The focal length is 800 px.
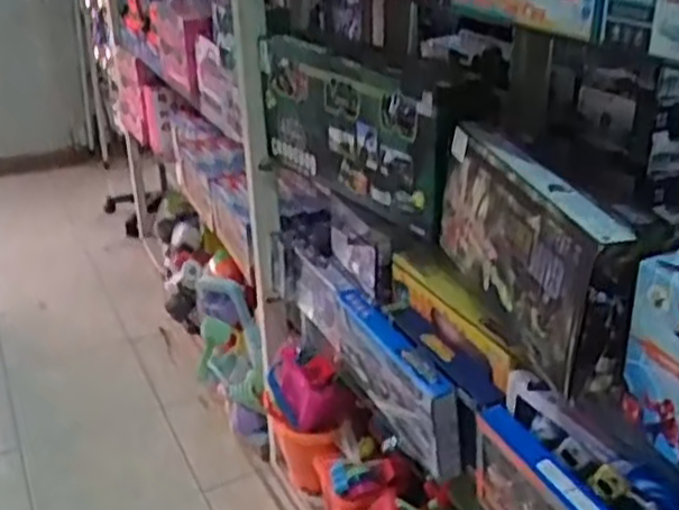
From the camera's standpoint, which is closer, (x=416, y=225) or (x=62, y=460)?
(x=416, y=225)

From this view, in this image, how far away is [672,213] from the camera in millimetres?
1194

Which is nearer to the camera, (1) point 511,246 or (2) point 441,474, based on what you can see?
(1) point 511,246

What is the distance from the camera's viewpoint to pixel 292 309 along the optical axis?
1766 mm

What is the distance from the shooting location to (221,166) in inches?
81.04

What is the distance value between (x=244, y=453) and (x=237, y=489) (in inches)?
5.22

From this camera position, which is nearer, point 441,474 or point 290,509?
point 441,474

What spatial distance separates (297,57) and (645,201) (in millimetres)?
679

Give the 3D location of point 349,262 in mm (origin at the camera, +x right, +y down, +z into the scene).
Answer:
(20, 14, 1598)

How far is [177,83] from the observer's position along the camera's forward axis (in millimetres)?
2327

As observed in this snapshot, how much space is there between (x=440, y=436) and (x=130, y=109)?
1918 millimetres

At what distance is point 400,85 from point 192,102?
1.107 meters

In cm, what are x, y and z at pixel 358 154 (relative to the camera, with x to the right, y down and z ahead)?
(3.3, -17.4, 139.5)

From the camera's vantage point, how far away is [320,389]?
1.679 metres

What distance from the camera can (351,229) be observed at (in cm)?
149.7

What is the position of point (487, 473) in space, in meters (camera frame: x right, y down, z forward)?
(0.213, 0.314, 1.155)

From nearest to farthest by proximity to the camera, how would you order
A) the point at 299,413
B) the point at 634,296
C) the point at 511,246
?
the point at 634,296
the point at 511,246
the point at 299,413

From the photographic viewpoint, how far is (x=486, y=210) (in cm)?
108.5

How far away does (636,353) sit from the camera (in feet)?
2.753

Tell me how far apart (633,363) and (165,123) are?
2.060 metres

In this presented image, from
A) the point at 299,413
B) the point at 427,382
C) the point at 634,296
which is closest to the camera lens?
the point at 634,296

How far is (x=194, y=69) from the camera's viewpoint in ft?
7.063

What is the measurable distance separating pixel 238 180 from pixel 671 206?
1071 mm
